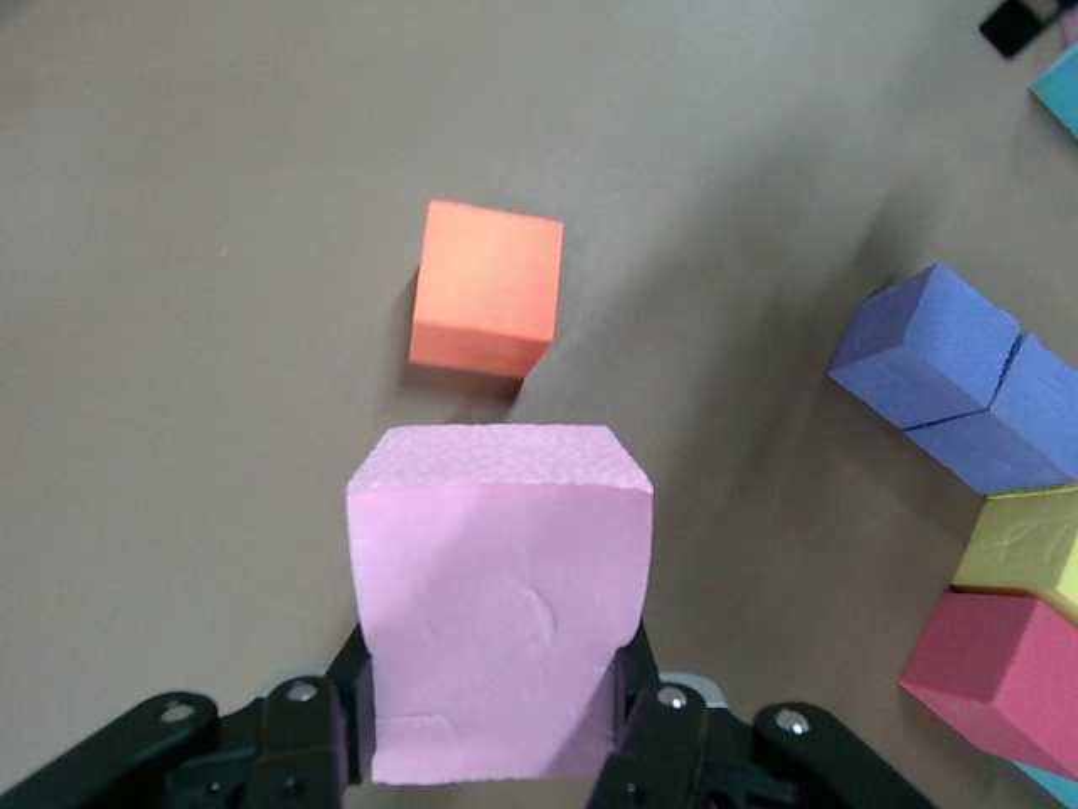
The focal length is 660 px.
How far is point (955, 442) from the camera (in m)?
0.368
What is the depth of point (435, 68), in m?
0.379
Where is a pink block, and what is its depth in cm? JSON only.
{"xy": [499, 535], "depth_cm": 12.4}
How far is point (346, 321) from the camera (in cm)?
33.4
